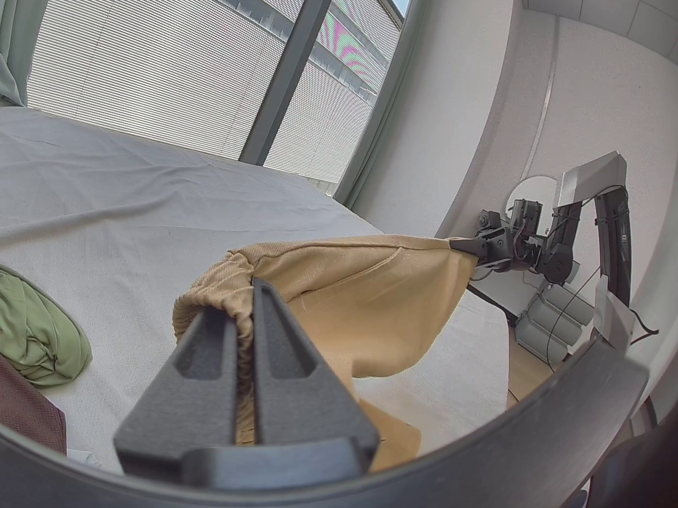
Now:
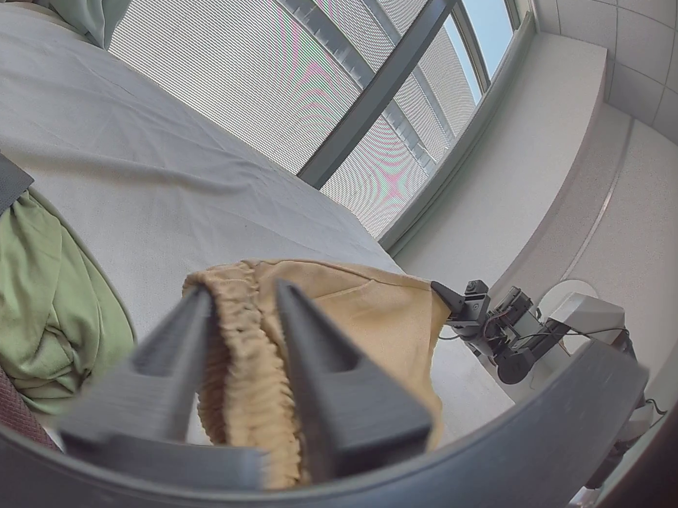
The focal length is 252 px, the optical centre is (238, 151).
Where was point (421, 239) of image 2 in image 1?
[374, 179]
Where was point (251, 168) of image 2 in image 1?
[182, 172]
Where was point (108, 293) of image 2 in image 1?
[58, 312]
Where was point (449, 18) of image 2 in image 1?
out of view
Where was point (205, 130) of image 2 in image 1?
[132, 151]
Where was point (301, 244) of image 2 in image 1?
[229, 229]
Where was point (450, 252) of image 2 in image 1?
[404, 183]
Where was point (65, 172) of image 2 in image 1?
[16, 242]
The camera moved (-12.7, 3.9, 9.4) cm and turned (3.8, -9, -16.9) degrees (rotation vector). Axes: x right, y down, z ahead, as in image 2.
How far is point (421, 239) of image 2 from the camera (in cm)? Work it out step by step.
Match in image 1: (374, 179)
Lens distortion: too large to triangulate
Depth by eye ≈ 163.0 cm
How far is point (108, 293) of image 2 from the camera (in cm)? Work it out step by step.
Match in image 1: (58, 312)
Lens distortion: too large to triangulate
Depth by eye ≈ 14.5 cm
